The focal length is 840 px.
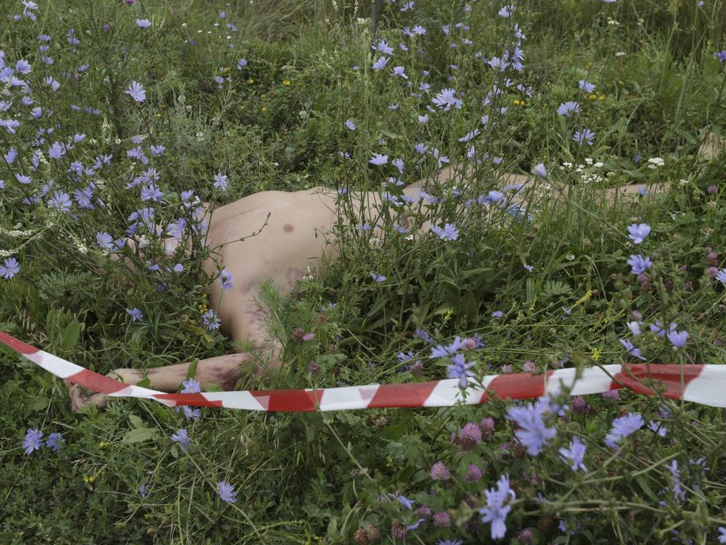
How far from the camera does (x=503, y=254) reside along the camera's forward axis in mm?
2768

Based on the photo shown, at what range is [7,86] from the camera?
8.79 feet

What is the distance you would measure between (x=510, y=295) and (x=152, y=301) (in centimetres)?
115

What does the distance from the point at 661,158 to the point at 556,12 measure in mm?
1731

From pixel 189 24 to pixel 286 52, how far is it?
57 centimetres

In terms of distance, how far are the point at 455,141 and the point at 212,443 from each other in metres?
1.28

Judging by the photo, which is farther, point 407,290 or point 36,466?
point 407,290

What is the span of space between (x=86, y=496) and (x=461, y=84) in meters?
1.68

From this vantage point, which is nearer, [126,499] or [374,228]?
[126,499]

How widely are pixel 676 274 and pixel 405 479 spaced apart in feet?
2.48

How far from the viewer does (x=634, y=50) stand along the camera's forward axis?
4.64m

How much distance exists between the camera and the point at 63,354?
256 centimetres

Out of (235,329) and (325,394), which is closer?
(325,394)

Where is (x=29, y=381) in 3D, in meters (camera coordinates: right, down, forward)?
(-1.01, 0.33, 2.51)

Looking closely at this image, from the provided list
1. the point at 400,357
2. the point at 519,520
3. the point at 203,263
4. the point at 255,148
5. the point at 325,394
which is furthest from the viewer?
the point at 255,148

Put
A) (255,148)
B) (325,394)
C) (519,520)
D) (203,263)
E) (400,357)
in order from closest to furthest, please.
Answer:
(519,520)
(325,394)
(400,357)
(203,263)
(255,148)

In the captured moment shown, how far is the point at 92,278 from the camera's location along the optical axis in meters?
2.67

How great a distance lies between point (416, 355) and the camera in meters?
2.43

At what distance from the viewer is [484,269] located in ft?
8.61

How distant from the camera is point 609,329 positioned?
2744 mm

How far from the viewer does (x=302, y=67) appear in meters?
4.42

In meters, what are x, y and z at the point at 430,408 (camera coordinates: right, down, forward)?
(0.18, 0.36, 2.23)

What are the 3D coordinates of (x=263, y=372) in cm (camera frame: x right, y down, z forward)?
(-28, 28, 234)
